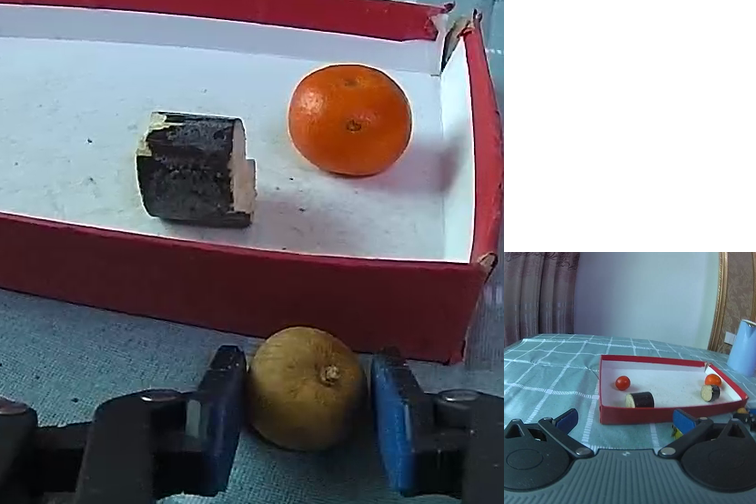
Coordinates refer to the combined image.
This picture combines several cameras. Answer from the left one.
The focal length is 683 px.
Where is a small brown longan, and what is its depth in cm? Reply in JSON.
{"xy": [307, 401], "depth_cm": 13.4}
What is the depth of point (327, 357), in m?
0.137
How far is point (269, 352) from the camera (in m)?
0.138
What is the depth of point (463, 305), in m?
0.168
